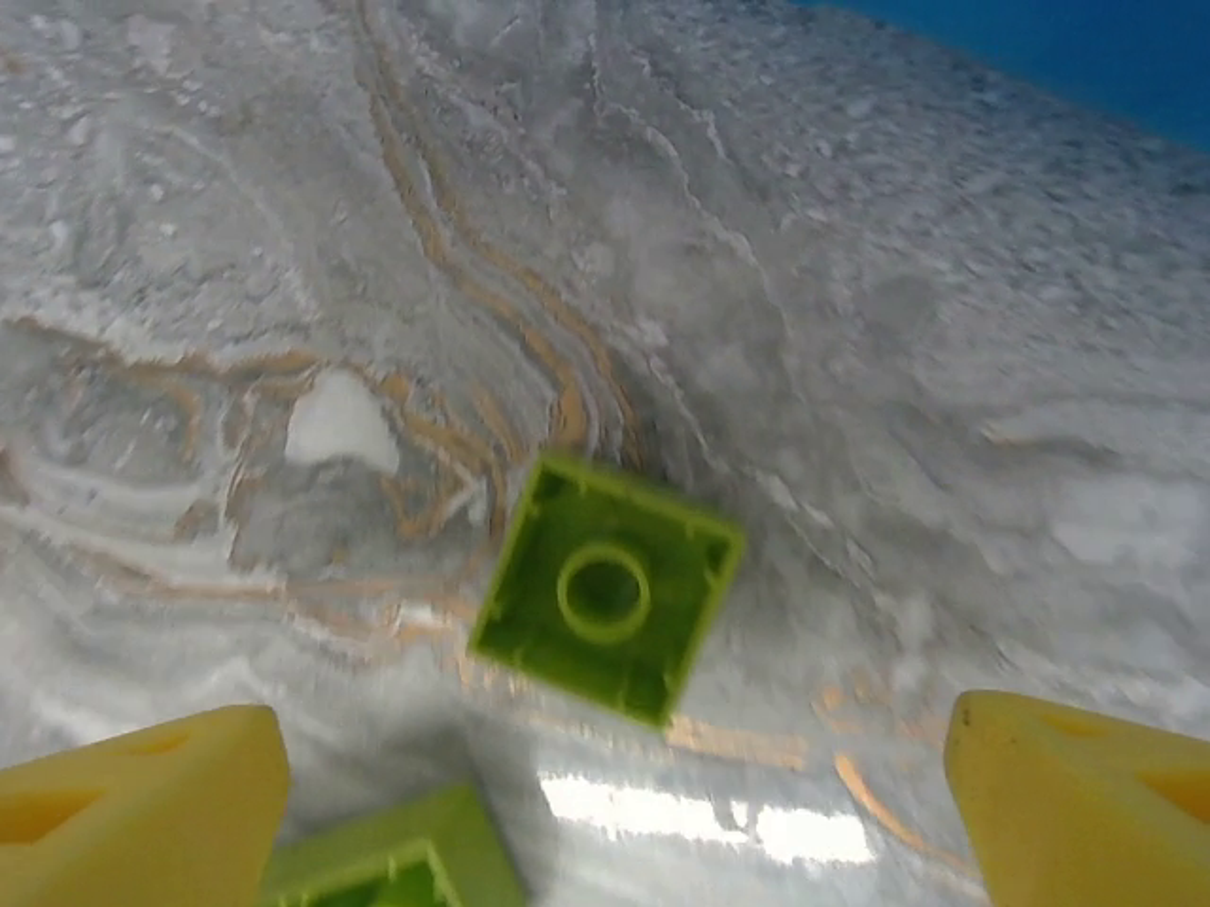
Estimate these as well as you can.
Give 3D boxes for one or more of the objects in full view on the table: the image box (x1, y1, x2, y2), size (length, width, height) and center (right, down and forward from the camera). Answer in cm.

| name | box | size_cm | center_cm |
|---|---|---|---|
| green plastic toy brick | [469, 454, 745, 727] | [3.2, 3.2, 2.3] | [0.1, 1.9, 11.6] |

